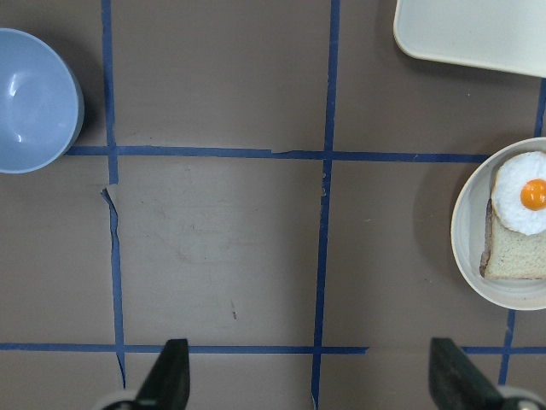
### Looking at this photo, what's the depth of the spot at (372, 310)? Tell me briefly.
It's 482 millimeters away.

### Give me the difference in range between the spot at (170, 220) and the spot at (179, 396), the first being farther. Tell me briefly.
About 322 millimeters.

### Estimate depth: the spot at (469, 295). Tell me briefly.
It's 483 millimeters away.

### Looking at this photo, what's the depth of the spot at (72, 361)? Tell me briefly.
The depth is 479 millimeters.

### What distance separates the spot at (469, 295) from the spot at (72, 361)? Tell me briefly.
Just about 491 millimeters.

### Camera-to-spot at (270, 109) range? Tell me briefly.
Roughly 437 millimeters from the viewpoint.

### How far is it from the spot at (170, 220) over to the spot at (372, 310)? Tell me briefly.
I'd say 264 millimeters.

